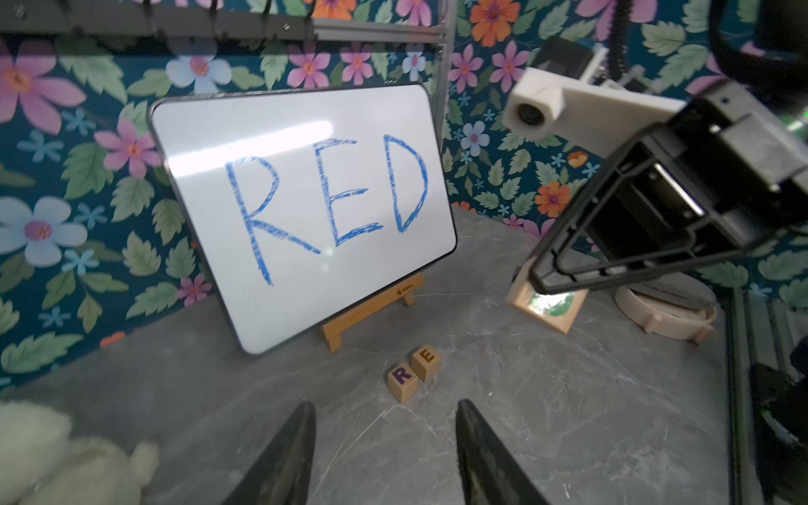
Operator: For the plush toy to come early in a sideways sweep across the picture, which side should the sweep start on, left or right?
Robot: Left.
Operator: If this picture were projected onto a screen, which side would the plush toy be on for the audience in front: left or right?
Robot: Left.
